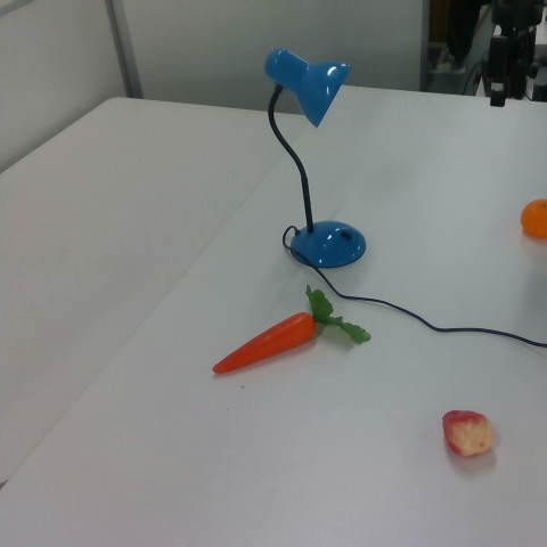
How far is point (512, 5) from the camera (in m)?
0.998
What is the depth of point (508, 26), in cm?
101.1
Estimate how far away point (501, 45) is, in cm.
99.6
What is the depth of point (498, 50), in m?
1.001
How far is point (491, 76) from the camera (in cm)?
101.7
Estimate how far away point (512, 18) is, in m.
1.005
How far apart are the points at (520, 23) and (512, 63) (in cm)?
5.6
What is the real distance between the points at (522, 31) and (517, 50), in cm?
3.8
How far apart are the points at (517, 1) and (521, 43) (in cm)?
6.2
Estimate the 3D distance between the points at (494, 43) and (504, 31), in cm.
3.4
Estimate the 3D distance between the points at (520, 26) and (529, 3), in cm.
3.2
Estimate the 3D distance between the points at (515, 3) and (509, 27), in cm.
3.3
